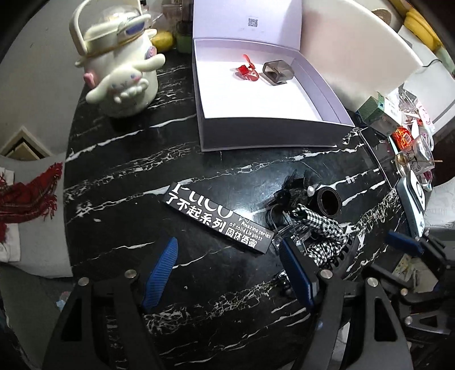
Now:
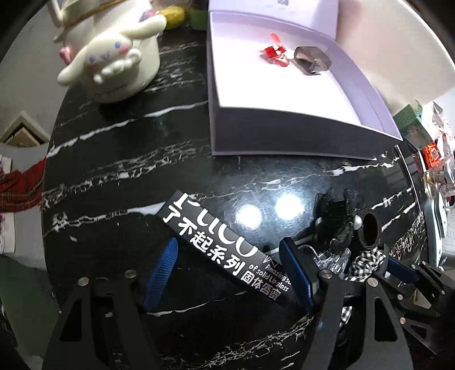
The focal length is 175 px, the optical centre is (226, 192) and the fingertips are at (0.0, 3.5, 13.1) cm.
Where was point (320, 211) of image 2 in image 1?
[285, 187]
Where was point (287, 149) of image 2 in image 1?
[257, 144]
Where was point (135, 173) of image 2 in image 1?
[147, 167]
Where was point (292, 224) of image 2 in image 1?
[262, 195]
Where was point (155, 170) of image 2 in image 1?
[162, 164]
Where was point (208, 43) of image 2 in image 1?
[193, 66]
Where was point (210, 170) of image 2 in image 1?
[200, 162]
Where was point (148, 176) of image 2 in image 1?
[157, 168]
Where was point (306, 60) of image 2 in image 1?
[274, 72]
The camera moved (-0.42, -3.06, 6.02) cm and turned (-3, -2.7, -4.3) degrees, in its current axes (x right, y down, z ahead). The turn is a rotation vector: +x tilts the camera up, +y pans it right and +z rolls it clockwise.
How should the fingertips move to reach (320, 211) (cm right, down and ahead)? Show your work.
Same point in image 1: (285, 187)
Lens distortion: too large to triangulate
Depth by eye ≈ 13.7 cm
Right of the camera ≈ 8.2 cm
Down from the camera ≈ 1.7 cm
Offset = (right, down, depth) - fingertips = (8.2, 1.7, 13.7) - (0.0, 3.5, 13.1) = (8.2, -1.8, 0.6) cm
Between the fingers? no
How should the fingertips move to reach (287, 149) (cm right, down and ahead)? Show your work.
Same point in image 1: (257, 144)
Lens distortion: too large to triangulate
Depth by eye ≈ 15.0 cm
Right of the camera ≈ 5.6 cm
Down from the camera ≈ -3.9 cm
Offset = (right, down, depth) - fingertips = (5.6, -3.9, 15.0) - (0.0, 3.5, 13.1) = (5.6, -7.4, 1.9) cm
Between the fingers? no
